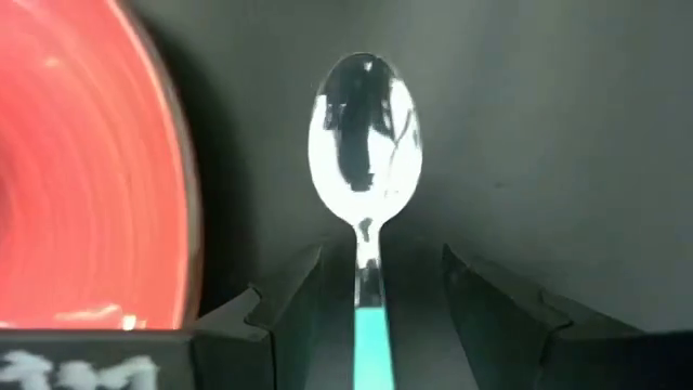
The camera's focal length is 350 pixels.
point-to-point distance the teal-handled spoon at pixel (x=365, y=142)–point (x=552, y=61) (cm) = 7.1
the teal-handled spoon at pixel (x=365, y=142) z distance from camera (cm) = 11.2
viewer distance to point (x=42, y=319) (cm) = 12.2
